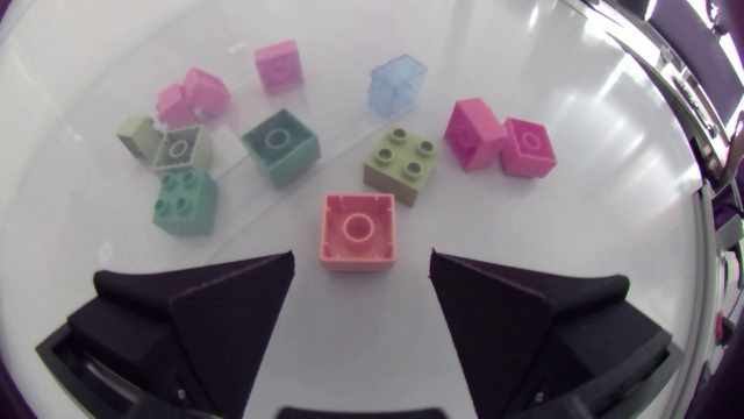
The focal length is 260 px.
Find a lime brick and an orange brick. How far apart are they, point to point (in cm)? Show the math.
Lime brick: pixel (401, 164), depth ≈ 13.0 cm
Orange brick: pixel (357, 228), depth ≈ 11.6 cm
Gap in the image plane ≈ 3.7 cm
Depth gap = 13.0 - 11.6 = 1.4 cm
Distance = √(gap in the image plane² + depth gap²) = √(3.7² + 1.4²) = 4.0 cm
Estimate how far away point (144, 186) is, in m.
0.15
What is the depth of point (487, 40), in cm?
23.8
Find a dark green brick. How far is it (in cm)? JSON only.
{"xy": [280, 144], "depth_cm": 13.5}
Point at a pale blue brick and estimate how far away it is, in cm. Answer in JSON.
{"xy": [398, 82], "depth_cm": 14.6}
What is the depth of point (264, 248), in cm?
12.8
